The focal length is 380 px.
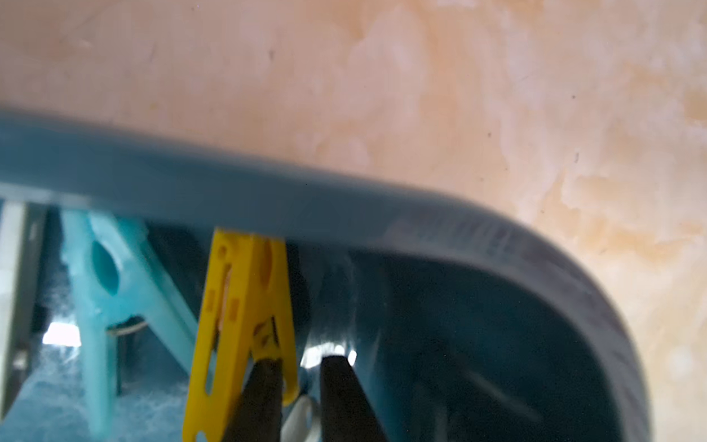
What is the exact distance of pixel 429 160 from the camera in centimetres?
11.7

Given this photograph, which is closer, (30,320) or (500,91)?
(30,320)

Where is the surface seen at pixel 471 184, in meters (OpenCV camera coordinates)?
(0.036, -0.011, 0.125)

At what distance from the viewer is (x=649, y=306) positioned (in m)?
0.177

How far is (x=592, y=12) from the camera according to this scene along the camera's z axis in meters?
0.127

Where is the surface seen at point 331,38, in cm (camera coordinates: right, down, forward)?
(-0.6, -4.5, 9.5)

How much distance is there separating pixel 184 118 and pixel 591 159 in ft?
0.440

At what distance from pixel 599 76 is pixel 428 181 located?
69 mm

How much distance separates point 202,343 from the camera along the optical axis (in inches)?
3.13

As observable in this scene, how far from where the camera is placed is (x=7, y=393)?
0.075 m

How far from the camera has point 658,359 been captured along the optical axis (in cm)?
18.8

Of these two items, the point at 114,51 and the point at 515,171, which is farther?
the point at 515,171

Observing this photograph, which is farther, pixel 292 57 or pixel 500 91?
pixel 500 91

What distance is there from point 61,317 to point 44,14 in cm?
6.4

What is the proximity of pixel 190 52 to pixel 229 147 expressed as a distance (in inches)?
0.92

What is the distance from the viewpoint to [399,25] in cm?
10.2

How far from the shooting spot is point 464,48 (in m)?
0.112
